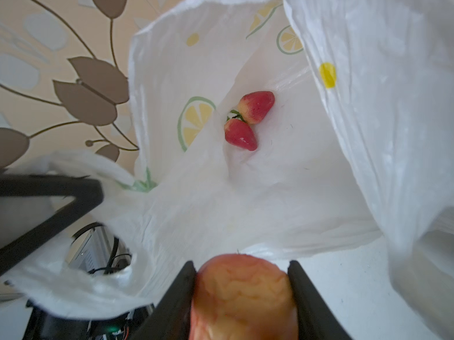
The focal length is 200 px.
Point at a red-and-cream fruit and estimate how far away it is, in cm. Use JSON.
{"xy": [243, 301], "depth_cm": 7.2}
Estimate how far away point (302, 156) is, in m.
0.320
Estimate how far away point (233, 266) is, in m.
0.080
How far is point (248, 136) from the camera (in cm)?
35.5
